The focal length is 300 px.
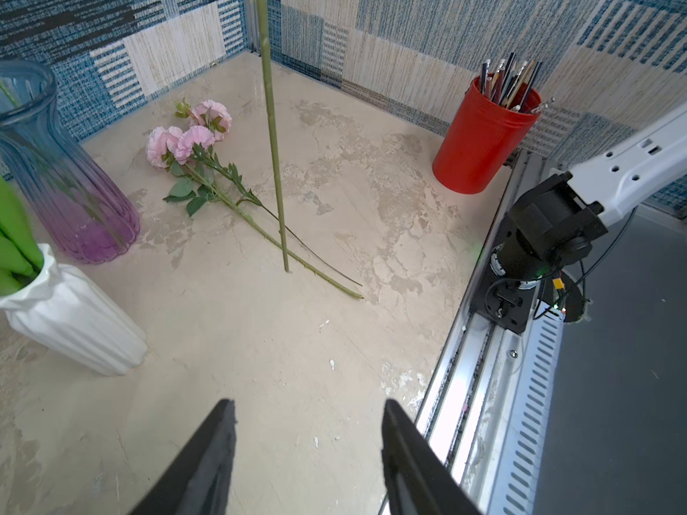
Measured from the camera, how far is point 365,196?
53.8 centimetres

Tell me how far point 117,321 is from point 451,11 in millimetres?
709

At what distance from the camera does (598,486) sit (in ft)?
1.179

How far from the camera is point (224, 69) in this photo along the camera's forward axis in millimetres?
699

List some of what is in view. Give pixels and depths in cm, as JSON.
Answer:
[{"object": "red cup", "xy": [480, 141], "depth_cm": 49.5}]

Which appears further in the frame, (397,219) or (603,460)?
(397,219)

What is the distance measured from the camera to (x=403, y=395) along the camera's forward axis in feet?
1.224

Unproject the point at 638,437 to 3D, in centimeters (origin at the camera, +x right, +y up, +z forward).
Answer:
(33.7, -19.5, 39.3)

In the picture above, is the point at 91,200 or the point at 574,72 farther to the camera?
the point at 574,72

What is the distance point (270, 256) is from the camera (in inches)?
17.43

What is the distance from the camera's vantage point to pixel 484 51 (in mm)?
580

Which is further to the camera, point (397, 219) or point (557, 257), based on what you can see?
point (397, 219)

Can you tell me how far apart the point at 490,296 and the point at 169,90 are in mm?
767

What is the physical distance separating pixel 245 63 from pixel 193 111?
11.92 inches

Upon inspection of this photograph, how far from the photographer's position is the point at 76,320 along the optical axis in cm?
22.8

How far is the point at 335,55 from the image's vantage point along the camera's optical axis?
72.9 cm

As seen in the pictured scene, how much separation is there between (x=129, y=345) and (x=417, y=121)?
0.717 metres

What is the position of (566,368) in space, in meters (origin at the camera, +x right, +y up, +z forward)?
(0.284, -0.133, 0.425)
